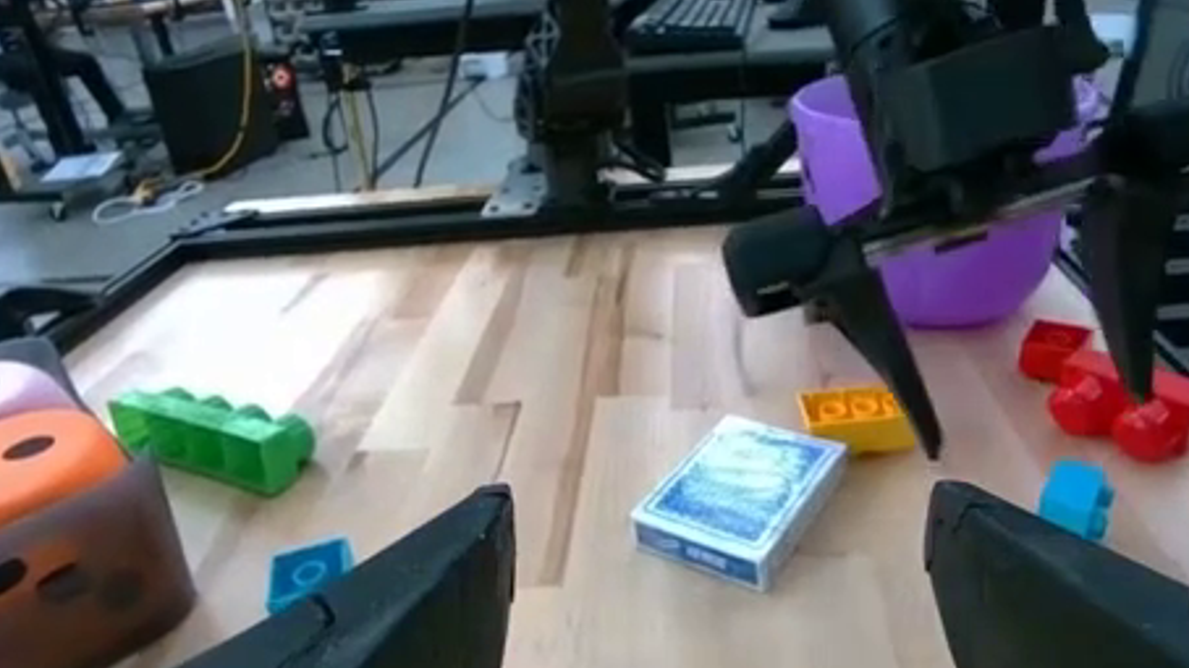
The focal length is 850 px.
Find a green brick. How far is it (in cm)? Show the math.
Location: (213, 438)
Edges: (200, 471), (218, 398)
Size in the image = √((218 - 200)² + (471 - 398)²) = 75 px
Actual size ≈ 4.1 cm
Distance = focal length · actual size / size in the image = 850 · 4.1 / 75 = 46.5 cm
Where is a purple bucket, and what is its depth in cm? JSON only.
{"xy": [965, 286], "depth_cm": 50.5}
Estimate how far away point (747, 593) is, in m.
0.352
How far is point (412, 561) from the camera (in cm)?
8.2
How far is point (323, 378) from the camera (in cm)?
55.2
